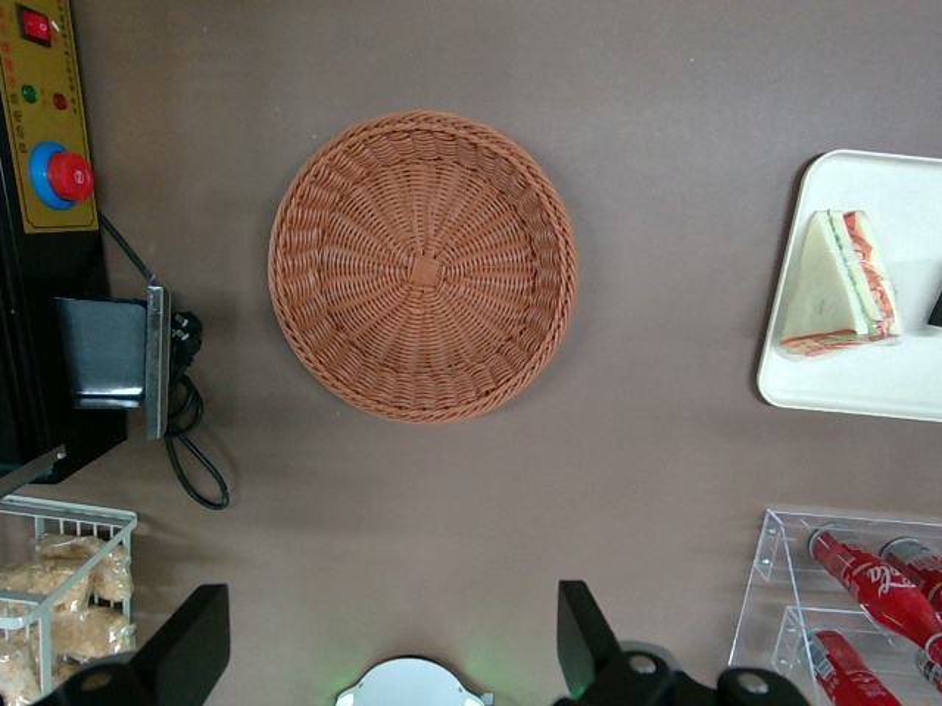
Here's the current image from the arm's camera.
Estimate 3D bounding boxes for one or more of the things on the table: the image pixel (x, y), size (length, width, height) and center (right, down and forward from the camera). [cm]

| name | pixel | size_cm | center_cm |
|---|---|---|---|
| round wicker basket | [423, 265] | [28.5, 28.3, 6.1] | [-4.7, -7.8, 56.7] |

